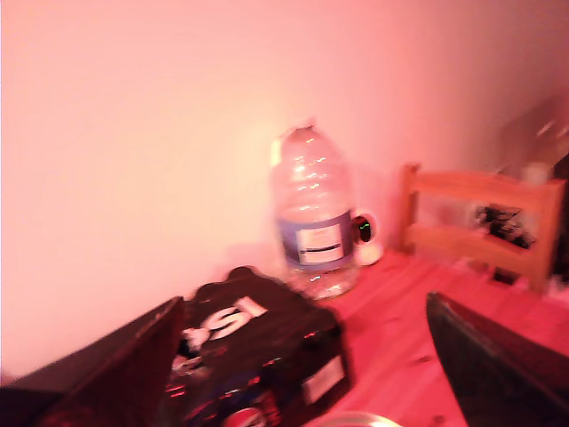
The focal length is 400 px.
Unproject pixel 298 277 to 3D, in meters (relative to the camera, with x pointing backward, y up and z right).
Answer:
(-0.791, -0.116, 0.015)

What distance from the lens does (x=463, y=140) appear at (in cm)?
123.0

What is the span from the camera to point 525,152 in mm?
1554

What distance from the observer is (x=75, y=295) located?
588mm

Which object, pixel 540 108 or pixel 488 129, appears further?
pixel 540 108

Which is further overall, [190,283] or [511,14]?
[511,14]

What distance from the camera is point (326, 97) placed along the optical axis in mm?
819

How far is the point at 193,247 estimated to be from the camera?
697 millimetres

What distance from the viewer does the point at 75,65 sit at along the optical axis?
52.1 centimetres

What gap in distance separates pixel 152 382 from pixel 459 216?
1.443 m

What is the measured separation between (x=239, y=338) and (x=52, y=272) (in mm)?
277

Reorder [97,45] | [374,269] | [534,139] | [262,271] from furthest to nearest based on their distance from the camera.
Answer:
[534,139], [374,269], [262,271], [97,45]

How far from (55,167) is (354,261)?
0.536 m

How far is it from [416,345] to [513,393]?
23.87 inches

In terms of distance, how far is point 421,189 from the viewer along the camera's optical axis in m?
0.951

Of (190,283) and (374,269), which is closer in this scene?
(190,283)

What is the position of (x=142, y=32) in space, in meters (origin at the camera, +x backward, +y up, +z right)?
(-0.563, 0.259, -0.206)

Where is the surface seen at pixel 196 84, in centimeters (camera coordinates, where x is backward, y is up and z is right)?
(-63.2, 21.0, -14.6)

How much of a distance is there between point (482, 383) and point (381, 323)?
638mm

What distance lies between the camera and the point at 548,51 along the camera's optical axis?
148.6cm

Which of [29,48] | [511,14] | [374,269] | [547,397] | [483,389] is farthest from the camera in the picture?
[511,14]

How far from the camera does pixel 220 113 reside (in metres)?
0.669

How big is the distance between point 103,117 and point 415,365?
0.578 metres
